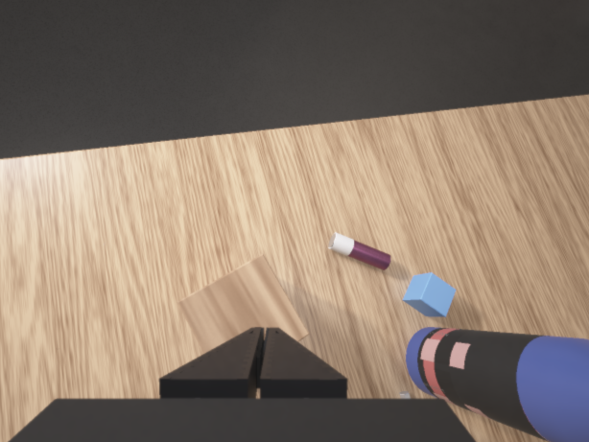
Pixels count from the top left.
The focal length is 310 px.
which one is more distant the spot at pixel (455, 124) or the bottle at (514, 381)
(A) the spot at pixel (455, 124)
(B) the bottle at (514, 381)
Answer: (A)
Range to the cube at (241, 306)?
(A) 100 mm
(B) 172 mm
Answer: (B)
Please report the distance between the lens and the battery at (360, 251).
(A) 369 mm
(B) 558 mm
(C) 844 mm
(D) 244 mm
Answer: (D)
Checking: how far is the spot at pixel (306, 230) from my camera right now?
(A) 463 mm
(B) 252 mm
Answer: (B)
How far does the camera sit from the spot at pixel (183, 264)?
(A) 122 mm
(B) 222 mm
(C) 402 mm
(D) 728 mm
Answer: (B)
